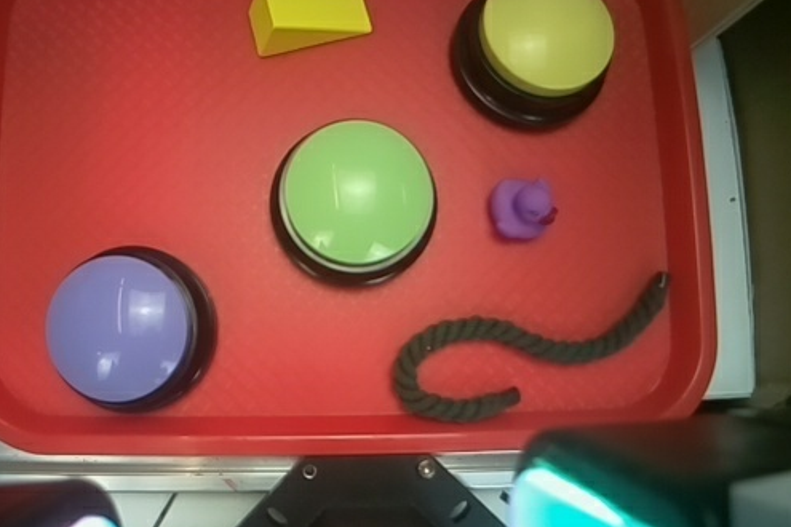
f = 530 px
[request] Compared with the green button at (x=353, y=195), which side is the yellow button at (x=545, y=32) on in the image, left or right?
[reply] right
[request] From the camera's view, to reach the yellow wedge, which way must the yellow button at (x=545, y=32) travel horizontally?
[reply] left
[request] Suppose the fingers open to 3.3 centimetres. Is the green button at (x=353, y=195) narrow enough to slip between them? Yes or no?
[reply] no
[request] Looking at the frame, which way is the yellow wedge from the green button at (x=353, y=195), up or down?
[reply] up
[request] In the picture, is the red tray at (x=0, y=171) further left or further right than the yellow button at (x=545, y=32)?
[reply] left
